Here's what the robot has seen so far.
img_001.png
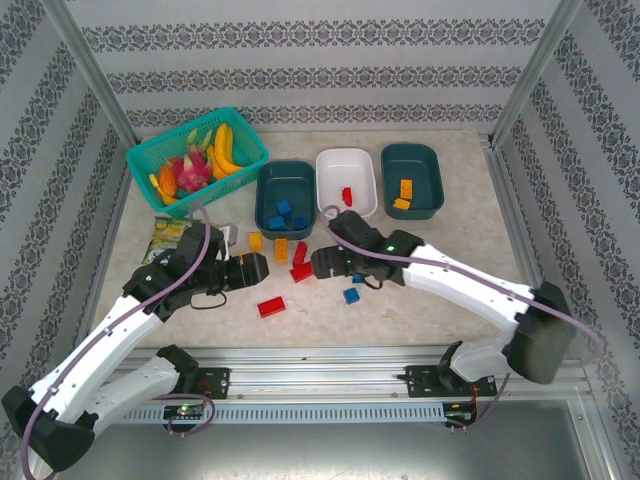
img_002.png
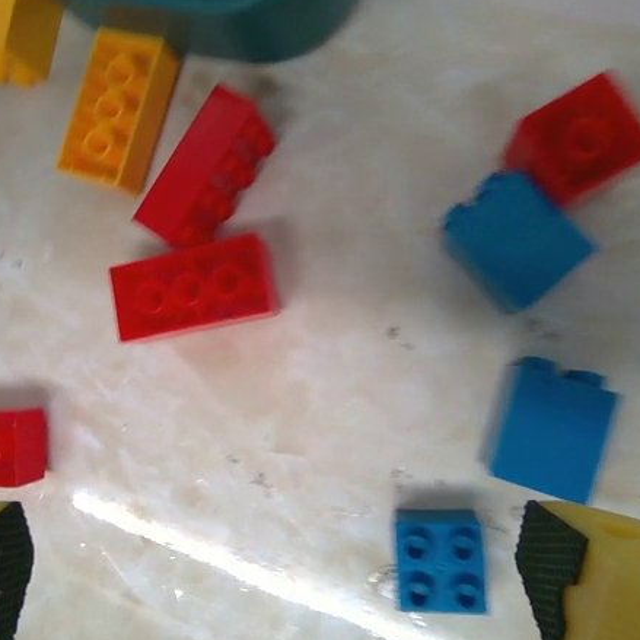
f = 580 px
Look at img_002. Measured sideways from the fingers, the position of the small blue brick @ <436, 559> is 58 mm right.
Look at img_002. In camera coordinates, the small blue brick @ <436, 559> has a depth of 202 mm.
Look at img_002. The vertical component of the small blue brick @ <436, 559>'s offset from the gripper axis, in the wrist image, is 94 mm down.
